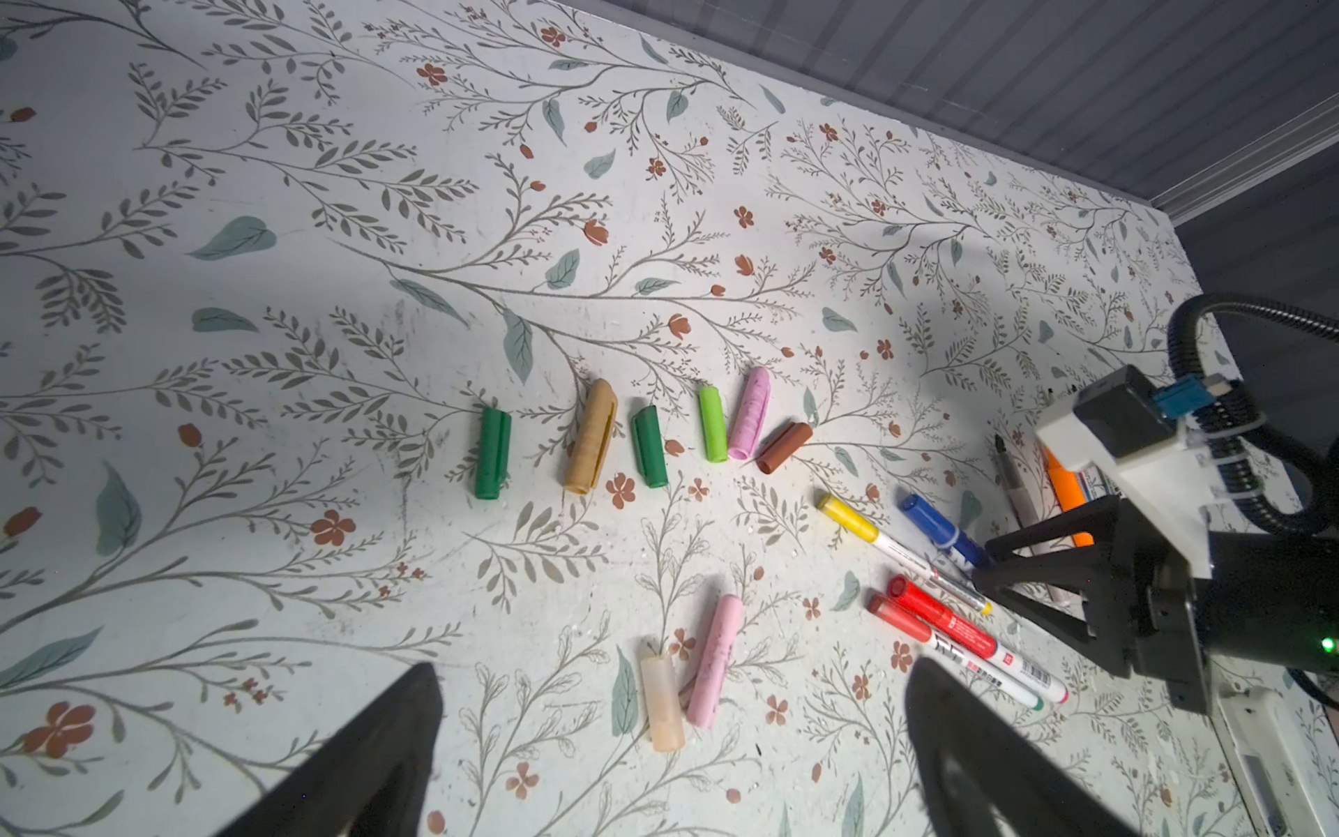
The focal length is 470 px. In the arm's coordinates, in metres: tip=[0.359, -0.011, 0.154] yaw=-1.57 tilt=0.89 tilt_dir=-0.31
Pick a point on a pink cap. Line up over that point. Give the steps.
Pink cap: pixel (746, 434)
Going straight down, the gripper lands at: (558, 647)
Error right in the image ≈ 0.100 m
Error up in the image ≈ 0.105 m
Image right, in the arm's axes = (cos(yaw), sin(yaw)) = (cos(-1.57), sin(-1.57)) = (0.001, -1.000)
Image up, in the arm's axes = (-sin(yaw), cos(yaw)) = (1.000, 0.001)
Move = error right × image right + error up × image up = 0.100 × (0.001, -1.000) + 0.105 × (1.000, 0.001) = (0.105, -0.100) m
Goal = tip + move = (0.359, -0.011) + (0.105, -0.100) = (0.464, -0.111) m
Distance to move = √(0.105² + (-0.100)²) = 0.145 m
Lined up before the move (within 0.02 m)? 0.145 ≥ 0.02, so no
